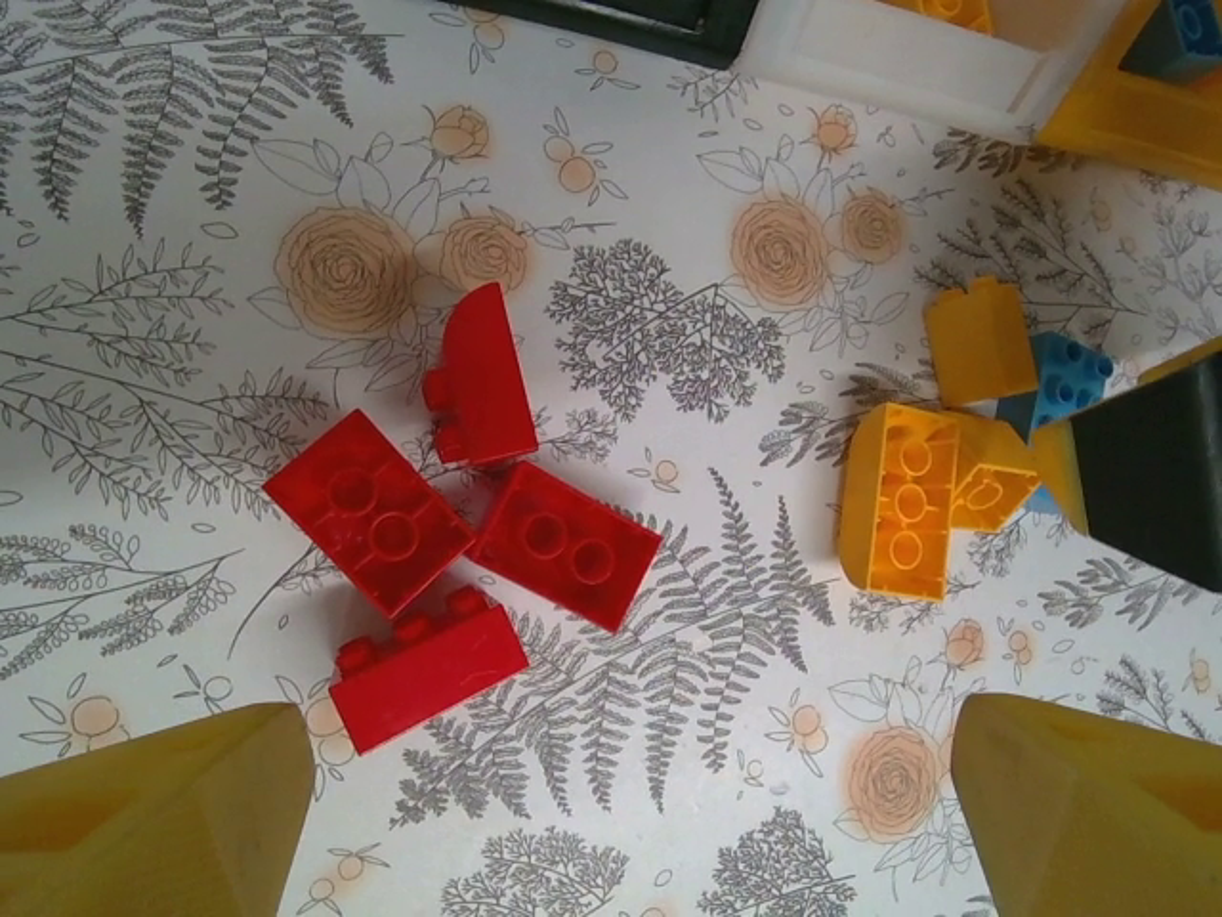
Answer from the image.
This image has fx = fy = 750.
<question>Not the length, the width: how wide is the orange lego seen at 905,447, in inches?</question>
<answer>1.4 inches</answer>
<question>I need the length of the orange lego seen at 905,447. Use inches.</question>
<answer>2.5 inches</answer>
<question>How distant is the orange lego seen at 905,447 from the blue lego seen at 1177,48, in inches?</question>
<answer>7.0 inches</answer>
